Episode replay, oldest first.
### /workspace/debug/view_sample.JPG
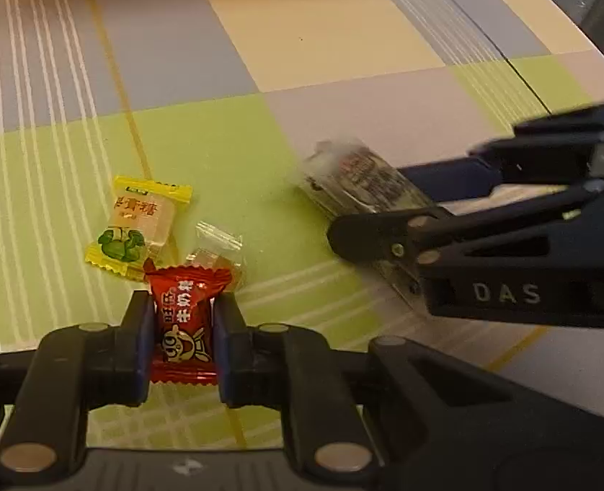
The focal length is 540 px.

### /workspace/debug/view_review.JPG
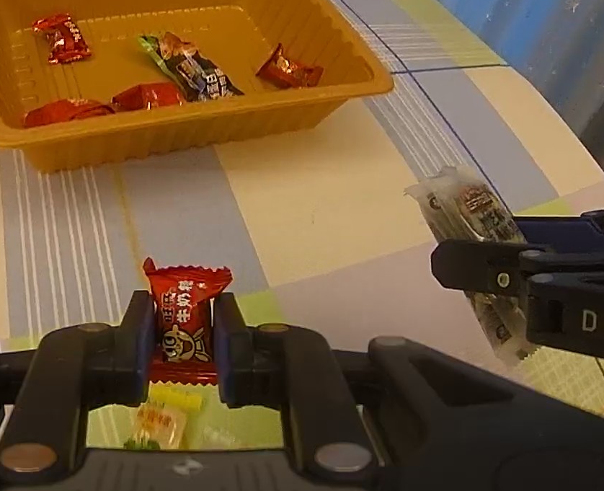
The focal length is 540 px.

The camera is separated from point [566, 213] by 17.0in.
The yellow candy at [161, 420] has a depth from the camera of 9.2in.
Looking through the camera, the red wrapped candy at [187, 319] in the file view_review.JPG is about 5.8in away.
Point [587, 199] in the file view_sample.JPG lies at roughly 5.9in from the camera.
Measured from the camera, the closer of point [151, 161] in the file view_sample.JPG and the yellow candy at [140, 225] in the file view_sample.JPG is the yellow candy at [140, 225] in the file view_sample.JPG.
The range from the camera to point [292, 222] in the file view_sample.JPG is 9.0in.
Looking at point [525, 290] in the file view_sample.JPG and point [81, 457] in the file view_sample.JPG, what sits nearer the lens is point [81, 457] in the file view_sample.JPG.
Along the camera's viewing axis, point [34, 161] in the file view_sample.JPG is 8.0in out.
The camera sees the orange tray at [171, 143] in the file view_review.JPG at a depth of 13.0in.
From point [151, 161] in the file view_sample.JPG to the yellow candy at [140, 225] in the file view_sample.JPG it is 1.7in.
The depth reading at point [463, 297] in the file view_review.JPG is 13.6in.
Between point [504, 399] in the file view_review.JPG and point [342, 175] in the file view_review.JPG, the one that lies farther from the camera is point [342, 175] in the file view_review.JPG.
